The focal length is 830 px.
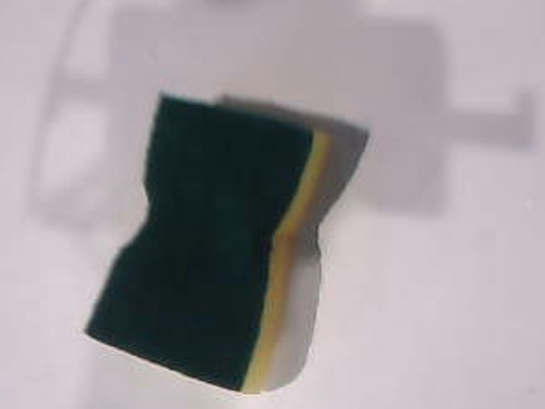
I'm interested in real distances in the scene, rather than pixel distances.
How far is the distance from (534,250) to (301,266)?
8.6 centimetres

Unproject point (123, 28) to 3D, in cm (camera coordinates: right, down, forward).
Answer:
(-6.7, -8.0, 37.5)

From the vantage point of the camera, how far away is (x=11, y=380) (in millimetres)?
363

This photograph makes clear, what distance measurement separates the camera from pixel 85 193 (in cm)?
36.7

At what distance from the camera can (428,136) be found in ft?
1.044

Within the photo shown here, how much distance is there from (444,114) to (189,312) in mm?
122

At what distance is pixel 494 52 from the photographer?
0.316 metres

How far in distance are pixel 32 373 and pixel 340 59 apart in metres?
0.187

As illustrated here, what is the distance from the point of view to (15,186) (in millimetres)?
381

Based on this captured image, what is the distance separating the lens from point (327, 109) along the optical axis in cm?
33.4

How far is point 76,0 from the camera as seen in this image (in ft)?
1.271

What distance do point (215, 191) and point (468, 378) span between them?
0.113m

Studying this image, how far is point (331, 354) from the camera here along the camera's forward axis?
314mm

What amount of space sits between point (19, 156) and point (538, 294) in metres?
0.234

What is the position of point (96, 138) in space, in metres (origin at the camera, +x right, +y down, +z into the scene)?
(-0.079, -0.029, 0.370)

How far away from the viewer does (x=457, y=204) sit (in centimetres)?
31.0

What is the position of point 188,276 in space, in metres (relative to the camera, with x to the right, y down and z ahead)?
(-0.032, 0.027, 0.312)

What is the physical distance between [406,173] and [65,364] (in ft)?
0.539
